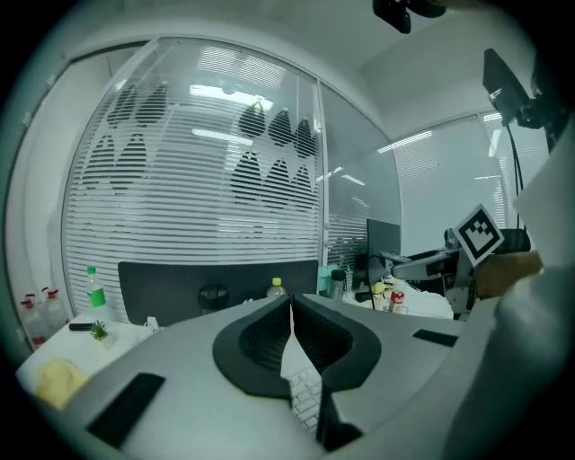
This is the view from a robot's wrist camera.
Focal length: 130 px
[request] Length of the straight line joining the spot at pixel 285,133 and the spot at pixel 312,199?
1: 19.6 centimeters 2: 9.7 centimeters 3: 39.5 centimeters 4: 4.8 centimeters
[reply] 3: 39.5 centimeters
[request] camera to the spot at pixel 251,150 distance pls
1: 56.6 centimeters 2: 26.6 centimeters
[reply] 1: 56.6 centimeters
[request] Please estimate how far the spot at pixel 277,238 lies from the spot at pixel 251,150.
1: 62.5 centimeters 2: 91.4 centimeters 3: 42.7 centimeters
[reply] 3: 42.7 centimeters
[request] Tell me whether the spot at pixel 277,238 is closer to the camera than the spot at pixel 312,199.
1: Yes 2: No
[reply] 1: Yes
